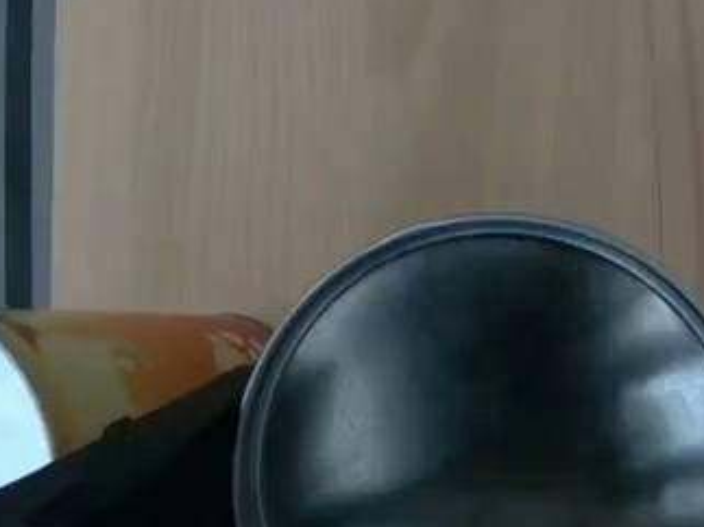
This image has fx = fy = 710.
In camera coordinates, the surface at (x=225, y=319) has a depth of 20.1 centimetres.
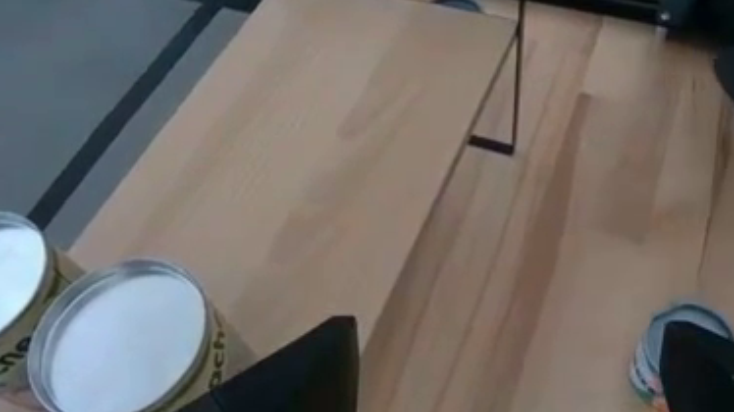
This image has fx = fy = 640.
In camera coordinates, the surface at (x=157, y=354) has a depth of 25.1 centimetres.
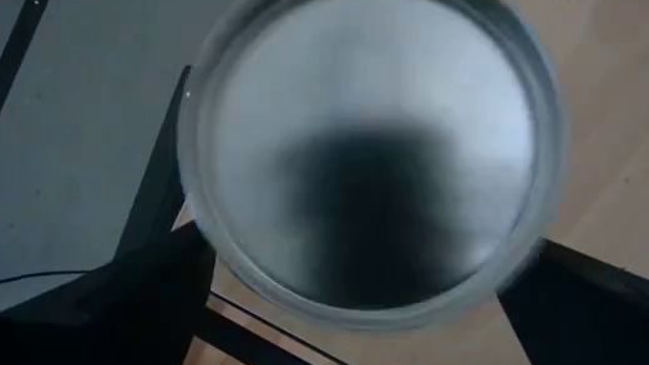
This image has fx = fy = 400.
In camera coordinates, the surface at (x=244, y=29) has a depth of 7.6 centimetres.
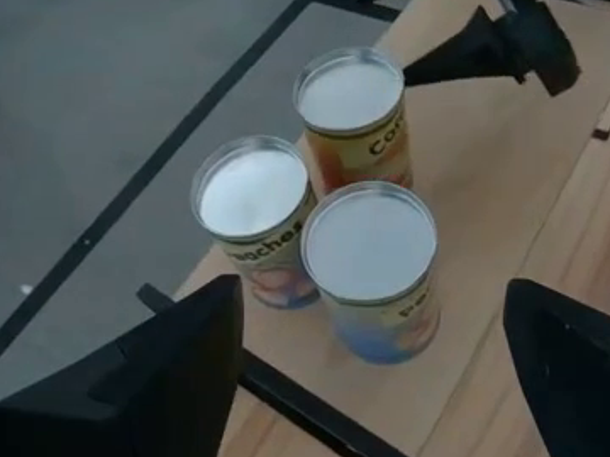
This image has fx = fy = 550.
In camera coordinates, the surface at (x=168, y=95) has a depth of 198.5 centimetres.
